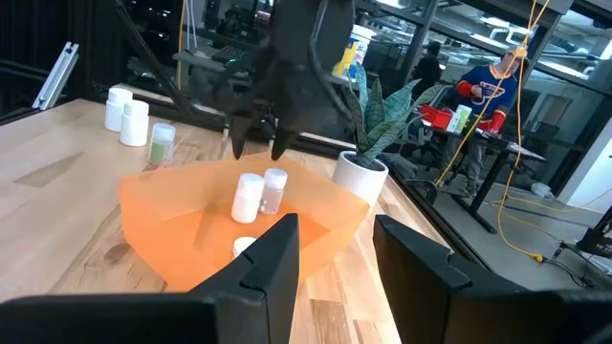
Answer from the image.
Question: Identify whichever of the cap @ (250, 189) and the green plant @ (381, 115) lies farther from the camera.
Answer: green plant

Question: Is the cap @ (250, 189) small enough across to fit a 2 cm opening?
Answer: no

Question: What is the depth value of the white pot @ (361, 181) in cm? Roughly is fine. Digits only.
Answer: 54

